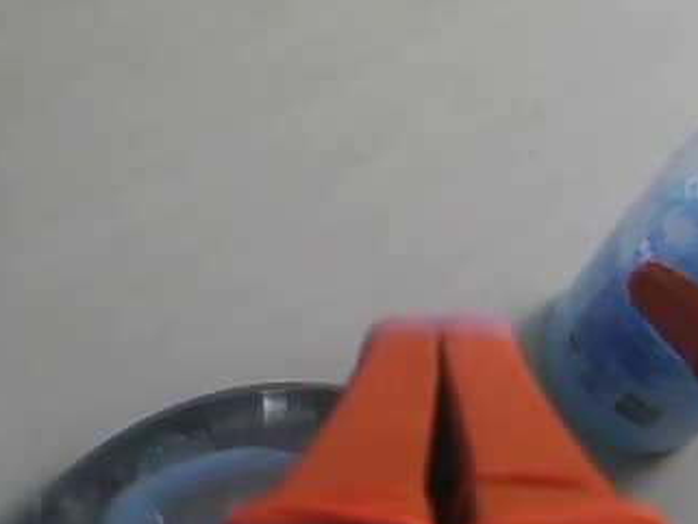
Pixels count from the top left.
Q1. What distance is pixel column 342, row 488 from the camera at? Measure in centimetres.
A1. 8.5

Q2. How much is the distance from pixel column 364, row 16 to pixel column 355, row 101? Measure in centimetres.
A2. 5.4

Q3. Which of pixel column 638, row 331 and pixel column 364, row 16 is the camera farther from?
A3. pixel column 364, row 16

